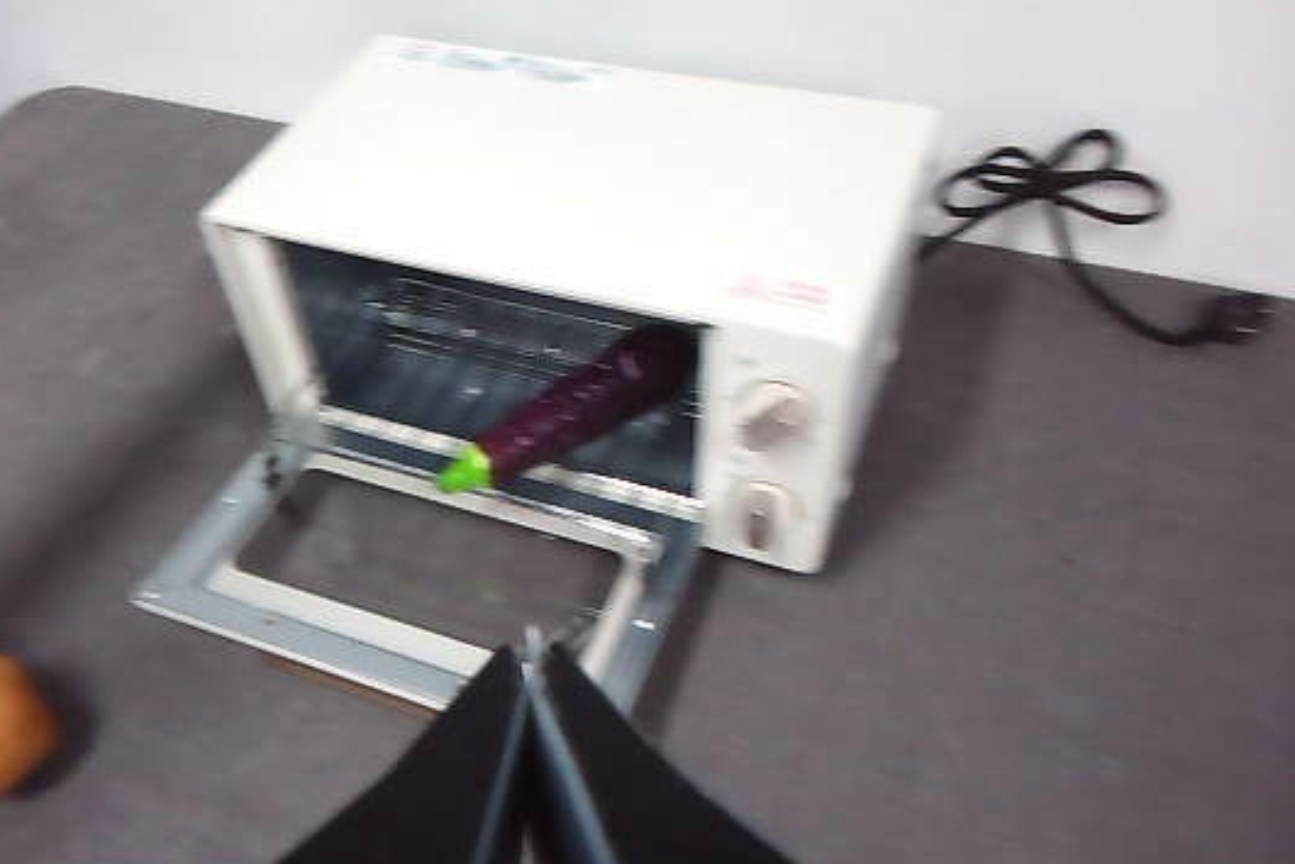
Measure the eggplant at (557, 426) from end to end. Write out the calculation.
Actual span: about 15.4 cm
Edge pixels: (464, 489), (691, 337)
Apparent span = sqrt((691 - 464)^2 + (489 - 337)^2) = 273 px
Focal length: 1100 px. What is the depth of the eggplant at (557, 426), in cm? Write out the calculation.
Depth = focal length * actual span / apparent span = 1100 * 15.4 / 273 = 62.1 cm
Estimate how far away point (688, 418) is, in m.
0.692
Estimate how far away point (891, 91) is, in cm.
78.8
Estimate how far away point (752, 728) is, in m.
0.593
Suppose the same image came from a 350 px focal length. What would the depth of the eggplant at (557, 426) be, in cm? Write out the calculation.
Depth = focal length * actual span / apparent span = 350 * 15.4 / 273 = 19.7 cm
